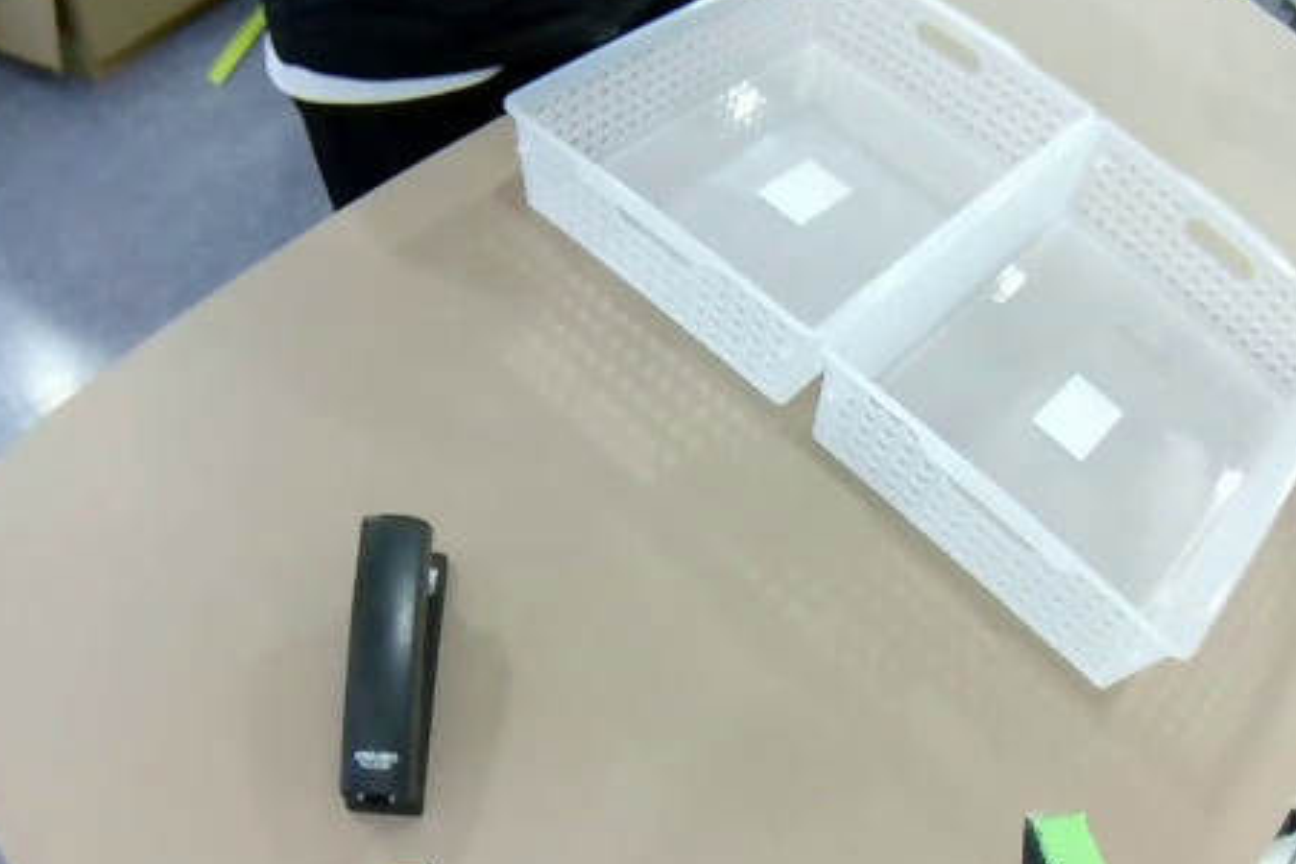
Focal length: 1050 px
I'm curious how long the stapler @ [396, 663] is. Give it in cm.
Answer:
around 11.8 centimetres
What depth does the camera see the stapler @ [396, 663] at in cm?
Answer:
That's 39.8 centimetres.
